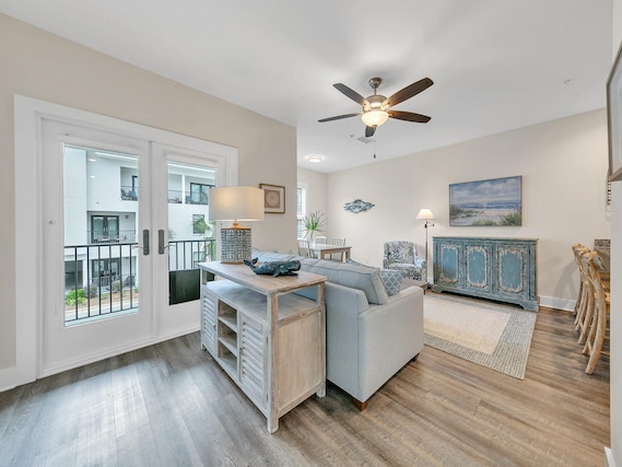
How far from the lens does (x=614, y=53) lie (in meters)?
1.03

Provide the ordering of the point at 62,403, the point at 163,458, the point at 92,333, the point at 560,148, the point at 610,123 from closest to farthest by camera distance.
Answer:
the point at 610,123 → the point at 163,458 → the point at 62,403 → the point at 92,333 → the point at 560,148

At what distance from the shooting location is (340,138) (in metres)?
4.11

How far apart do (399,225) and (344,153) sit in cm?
187

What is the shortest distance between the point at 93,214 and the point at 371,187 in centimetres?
476

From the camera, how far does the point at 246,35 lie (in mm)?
1994

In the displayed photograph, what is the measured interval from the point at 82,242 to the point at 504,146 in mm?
5378

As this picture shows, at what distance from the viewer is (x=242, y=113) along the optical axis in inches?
125

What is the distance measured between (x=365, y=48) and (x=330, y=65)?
0.36 meters

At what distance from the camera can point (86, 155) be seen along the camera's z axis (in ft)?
7.56

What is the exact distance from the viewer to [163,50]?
2226 millimetres

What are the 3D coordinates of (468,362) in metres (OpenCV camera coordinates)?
(1.37, 1.11, 2.05)

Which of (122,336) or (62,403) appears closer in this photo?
(62,403)

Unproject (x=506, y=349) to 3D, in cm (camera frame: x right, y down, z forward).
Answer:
(186, 109, 222)

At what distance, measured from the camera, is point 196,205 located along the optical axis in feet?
9.49

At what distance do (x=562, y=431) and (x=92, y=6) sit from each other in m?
4.02

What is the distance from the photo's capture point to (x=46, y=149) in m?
2.10

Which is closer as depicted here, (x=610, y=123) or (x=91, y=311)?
(x=610, y=123)

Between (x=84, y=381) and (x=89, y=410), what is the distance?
0.43 metres

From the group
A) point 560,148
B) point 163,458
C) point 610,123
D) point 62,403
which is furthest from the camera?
point 560,148

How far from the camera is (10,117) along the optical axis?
6.37ft

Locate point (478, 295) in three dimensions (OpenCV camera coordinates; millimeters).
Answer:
(2594, 956, 3655)

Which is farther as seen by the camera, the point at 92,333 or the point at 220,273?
the point at 92,333
